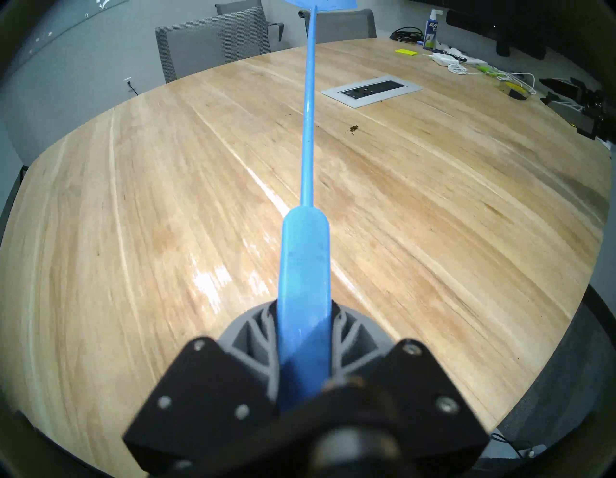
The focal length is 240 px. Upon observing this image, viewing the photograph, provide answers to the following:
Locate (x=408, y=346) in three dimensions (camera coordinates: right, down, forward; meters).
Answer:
(0.036, 0.038, 0.079)

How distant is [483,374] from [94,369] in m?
0.35

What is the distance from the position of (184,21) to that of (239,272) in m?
2.68

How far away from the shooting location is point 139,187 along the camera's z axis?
0.34 m

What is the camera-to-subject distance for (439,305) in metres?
0.21

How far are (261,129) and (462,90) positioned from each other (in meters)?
0.57

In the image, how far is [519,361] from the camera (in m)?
0.17

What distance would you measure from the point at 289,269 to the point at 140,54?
273.3cm

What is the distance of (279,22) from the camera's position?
6.399ft

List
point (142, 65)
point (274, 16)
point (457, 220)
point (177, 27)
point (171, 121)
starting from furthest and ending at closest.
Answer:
point (274, 16) > point (142, 65) > point (177, 27) > point (171, 121) > point (457, 220)

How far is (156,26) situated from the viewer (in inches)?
62.41

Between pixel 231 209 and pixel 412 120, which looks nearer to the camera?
pixel 231 209

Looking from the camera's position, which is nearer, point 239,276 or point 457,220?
point 239,276

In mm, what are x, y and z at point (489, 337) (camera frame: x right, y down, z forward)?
(167, 91, 188)

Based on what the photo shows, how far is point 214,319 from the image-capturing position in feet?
0.69

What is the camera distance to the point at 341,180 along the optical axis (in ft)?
1.06

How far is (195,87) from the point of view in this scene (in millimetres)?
615

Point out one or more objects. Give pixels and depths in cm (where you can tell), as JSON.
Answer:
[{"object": "blue fly swatter", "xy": [308, 133]}, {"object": "bug", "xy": [354, 128], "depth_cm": 41.4}]
